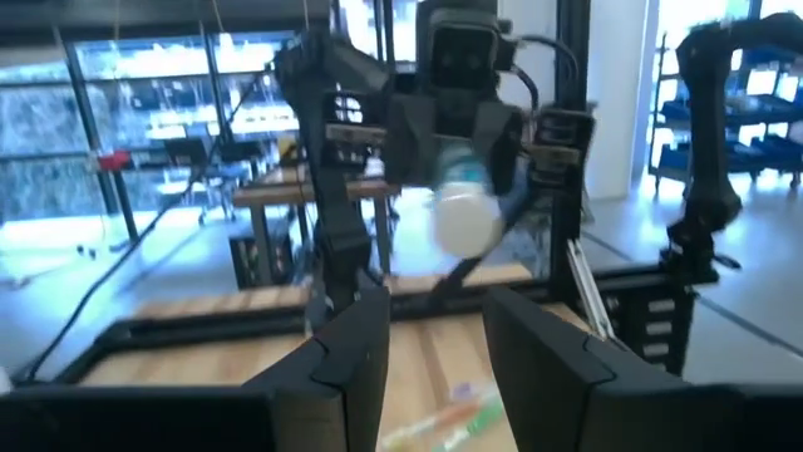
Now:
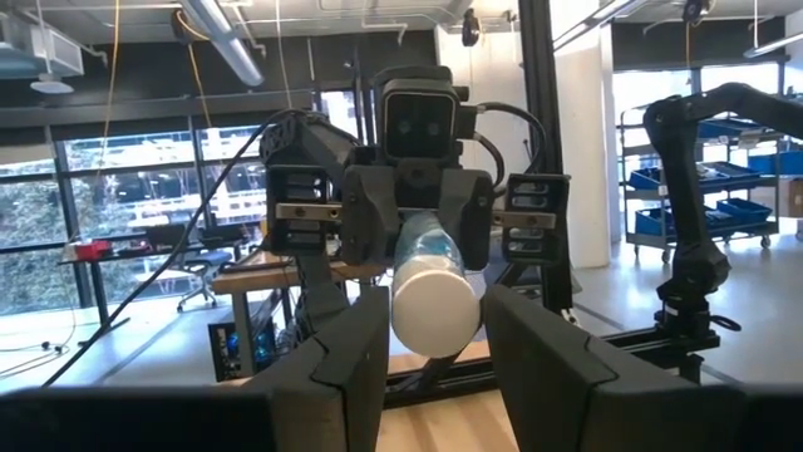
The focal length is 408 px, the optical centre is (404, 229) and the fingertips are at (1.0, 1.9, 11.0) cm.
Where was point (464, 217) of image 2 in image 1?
[495, 148]
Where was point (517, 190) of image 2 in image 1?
[546, 124]
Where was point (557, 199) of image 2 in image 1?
[582, 136]
